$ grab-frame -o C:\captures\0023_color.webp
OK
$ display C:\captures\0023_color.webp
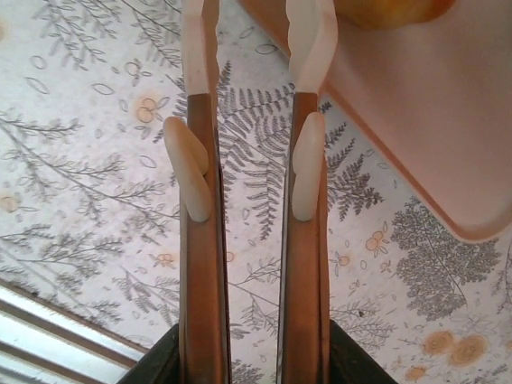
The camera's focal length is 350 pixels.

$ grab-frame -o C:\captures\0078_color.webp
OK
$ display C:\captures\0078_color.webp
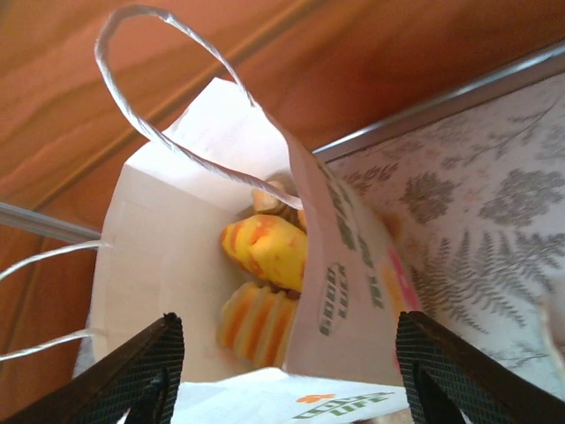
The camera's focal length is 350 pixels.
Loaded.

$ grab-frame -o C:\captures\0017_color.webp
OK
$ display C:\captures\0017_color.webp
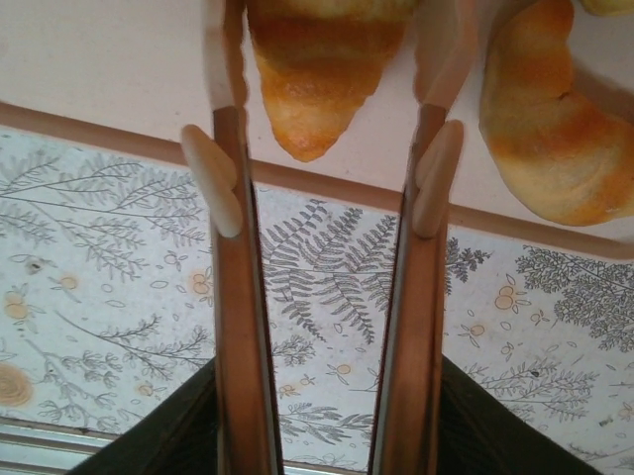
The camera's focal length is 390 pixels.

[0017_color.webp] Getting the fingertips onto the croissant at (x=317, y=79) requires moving 0.003 m left, 0.062 m up and 0.074 m forward.
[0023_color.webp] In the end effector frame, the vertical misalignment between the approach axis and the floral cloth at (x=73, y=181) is 0.001 m up.
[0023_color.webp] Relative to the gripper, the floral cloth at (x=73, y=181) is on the left.
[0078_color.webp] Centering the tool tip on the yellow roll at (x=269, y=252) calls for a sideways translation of 0.014 m left.
